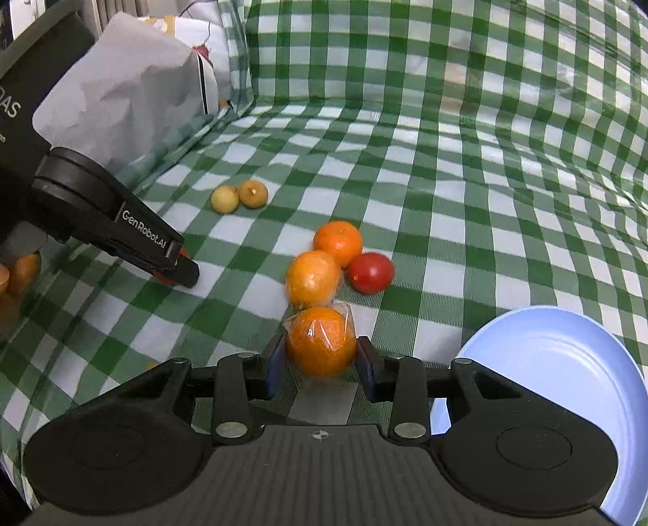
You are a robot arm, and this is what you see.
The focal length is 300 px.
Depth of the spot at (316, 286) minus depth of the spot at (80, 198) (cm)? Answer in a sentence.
The spot at (316, 286) is farther from the camera than the spot at (80, 198) by 10.9 centimeters.
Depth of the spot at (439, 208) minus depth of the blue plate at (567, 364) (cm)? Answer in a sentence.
The spot at (439, 208) is farther from the camera than the blue plate at (567, 364) by 11.4 centimeters.
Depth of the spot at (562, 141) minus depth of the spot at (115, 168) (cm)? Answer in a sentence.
The spot at (562, 141) is farther from the camera than the spot at (115, 168) by 7.3 centimeters.
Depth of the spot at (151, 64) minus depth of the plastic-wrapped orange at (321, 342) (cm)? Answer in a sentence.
The spot at (151, 64) is farther from the camera than the plastic-wrapped orange at (321, 342) by 14.1 centimeters.
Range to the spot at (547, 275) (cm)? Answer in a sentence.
The z-distance from the camera to the spot at (547, 275) is 21.1 centimeters.
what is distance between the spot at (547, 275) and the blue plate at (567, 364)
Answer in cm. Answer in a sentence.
A string stretched from the spot at (547, 275) to the blue plate at (567, 364) would measure 8.7 centimeters.
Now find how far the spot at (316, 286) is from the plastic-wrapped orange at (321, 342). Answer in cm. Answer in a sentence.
The distance separating the plastic-wrapped orange at (321, 342) and the spot at (316, 286) is roughly 6.5 centimeters.
